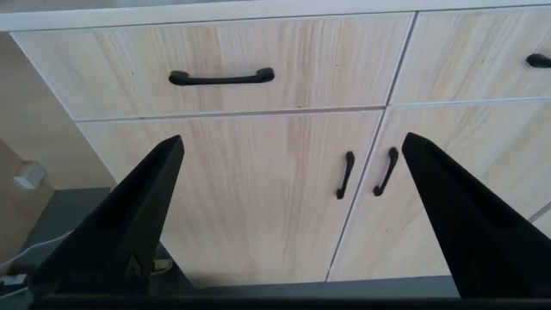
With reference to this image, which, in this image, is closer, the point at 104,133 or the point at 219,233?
the point at 104,133

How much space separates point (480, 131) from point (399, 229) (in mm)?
338

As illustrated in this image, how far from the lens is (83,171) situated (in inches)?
48.75

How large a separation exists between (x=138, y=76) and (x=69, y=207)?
1.20 meters

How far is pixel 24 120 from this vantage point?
3.330 feet

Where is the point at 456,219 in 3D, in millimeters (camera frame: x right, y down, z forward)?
(57, 20, 87)

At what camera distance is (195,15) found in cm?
30.8

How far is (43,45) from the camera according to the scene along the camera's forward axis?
0.32m

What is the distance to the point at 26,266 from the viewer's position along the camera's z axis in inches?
43.56

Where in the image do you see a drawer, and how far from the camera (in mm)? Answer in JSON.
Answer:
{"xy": [284, 64], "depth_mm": 368}

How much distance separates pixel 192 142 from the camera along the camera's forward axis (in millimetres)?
478

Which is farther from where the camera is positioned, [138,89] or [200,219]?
[200,219]

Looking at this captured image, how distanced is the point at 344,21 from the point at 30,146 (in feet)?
4.33

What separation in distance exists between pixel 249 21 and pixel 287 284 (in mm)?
920

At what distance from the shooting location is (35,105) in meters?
0.96

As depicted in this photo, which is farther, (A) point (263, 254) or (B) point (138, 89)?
(A) point (263, 254)

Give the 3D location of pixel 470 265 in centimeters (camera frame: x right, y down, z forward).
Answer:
(5.7, 3.2, 8.1)

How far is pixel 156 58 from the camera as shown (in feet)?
1.14
